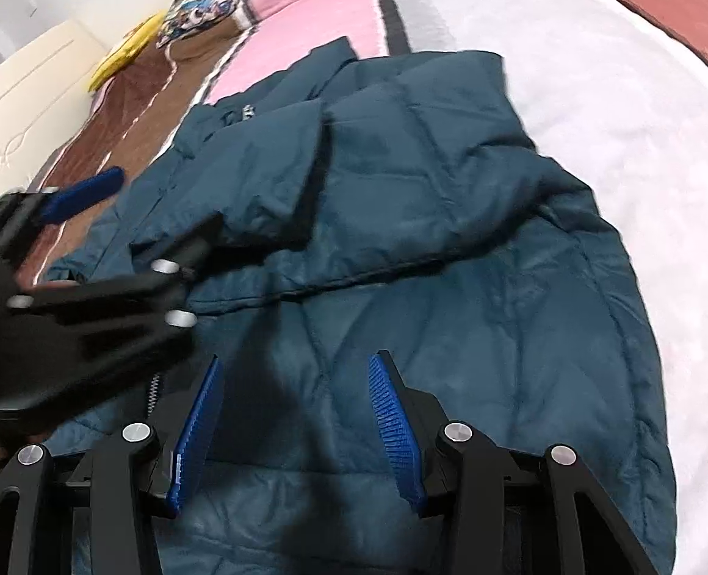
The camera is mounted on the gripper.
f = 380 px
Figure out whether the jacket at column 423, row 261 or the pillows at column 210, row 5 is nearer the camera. jacket
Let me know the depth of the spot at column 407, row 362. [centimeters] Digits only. 16.9
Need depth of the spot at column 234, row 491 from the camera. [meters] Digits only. 0.166
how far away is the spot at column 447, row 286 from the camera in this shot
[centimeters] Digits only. 18.2
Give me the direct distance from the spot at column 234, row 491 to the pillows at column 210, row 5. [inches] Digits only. 48.4
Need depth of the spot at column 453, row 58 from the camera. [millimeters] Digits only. 241
